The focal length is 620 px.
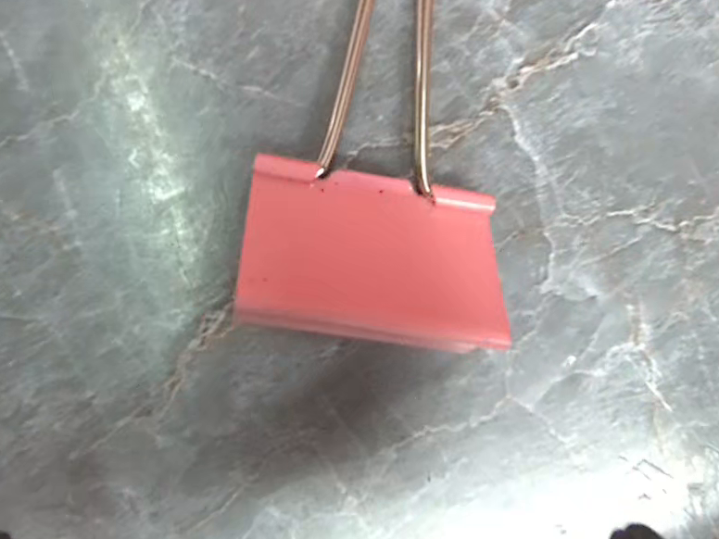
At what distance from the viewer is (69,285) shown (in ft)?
0.408

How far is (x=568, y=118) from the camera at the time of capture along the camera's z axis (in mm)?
141

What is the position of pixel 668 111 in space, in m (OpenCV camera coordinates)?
(0.070, -0.035, 0.146)

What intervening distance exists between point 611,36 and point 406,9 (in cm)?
4.8

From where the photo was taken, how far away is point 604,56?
0.142m

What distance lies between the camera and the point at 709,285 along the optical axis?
5.94 inches

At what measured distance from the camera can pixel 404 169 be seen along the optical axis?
135mm

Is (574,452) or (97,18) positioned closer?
(97,18)

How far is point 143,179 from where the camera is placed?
12.5cm

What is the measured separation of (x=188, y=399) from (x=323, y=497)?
1.38 inches

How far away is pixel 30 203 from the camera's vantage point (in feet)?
0.398

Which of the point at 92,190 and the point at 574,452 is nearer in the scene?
the point at 92,190

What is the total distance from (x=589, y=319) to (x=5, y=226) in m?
0.127

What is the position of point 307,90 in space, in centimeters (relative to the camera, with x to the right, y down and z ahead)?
(-1.2, -3.6, 13.0)

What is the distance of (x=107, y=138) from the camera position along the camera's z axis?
123 mm

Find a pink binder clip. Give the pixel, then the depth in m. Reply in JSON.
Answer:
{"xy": [372, 263], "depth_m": 0.120}

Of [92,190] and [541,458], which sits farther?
[541,458]
